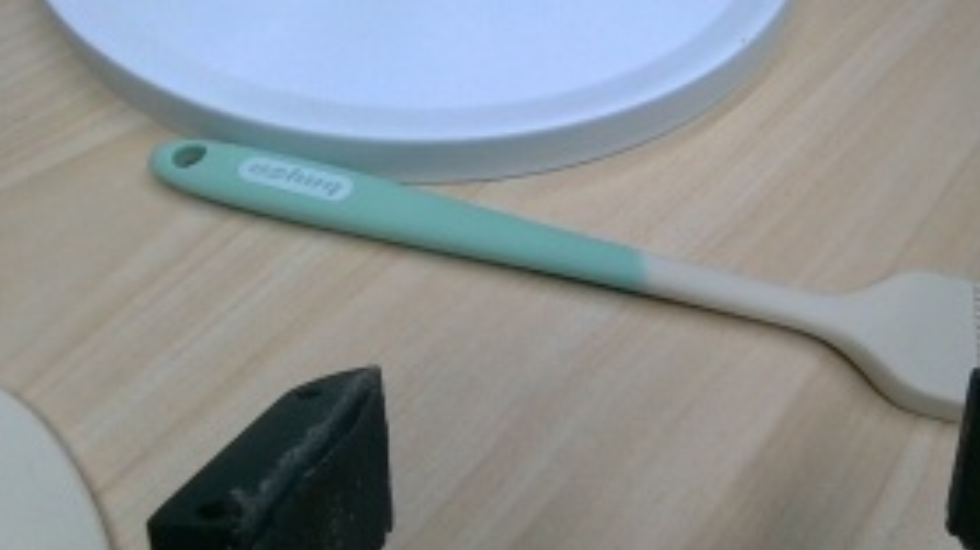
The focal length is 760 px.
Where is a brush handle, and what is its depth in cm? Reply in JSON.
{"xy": [274, 183], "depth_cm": 15.7}
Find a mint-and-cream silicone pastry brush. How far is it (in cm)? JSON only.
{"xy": [929, 324], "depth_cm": 15.3}
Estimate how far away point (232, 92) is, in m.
0.17
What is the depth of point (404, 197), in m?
0.16
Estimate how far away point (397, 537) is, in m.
0.13
